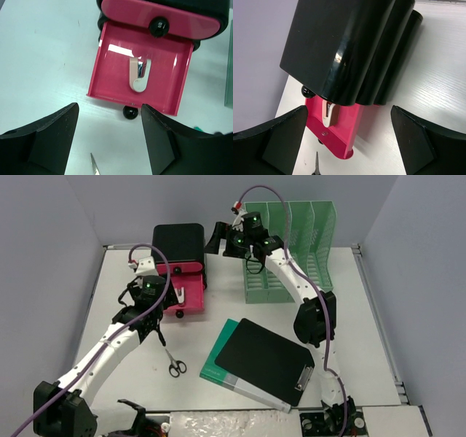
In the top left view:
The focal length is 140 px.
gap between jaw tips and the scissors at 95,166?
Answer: 0.217 metres
